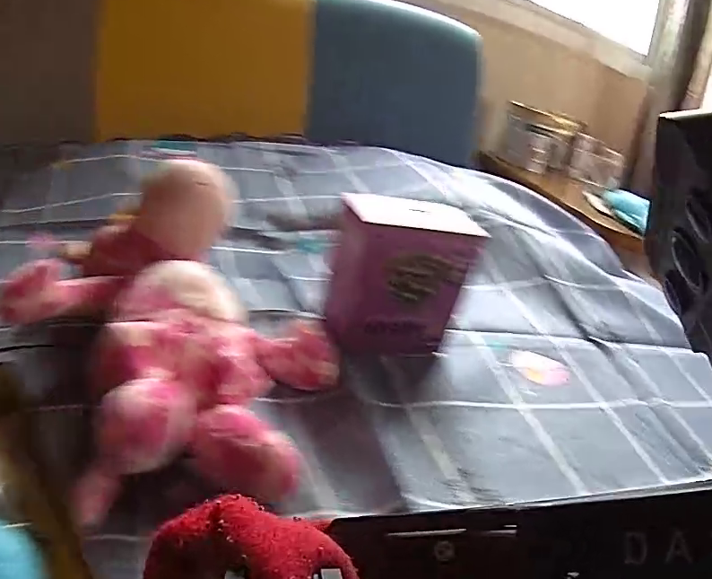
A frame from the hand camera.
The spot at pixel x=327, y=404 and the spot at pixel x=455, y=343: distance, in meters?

0.175 metres

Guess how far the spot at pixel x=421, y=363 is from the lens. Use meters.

0.461 metres

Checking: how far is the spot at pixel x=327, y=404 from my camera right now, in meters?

0.375 metres

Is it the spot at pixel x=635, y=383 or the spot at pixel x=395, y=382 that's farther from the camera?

The spot at pixel x=635, y=383

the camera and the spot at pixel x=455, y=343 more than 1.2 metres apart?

No

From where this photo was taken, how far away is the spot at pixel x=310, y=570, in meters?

0.114 metres

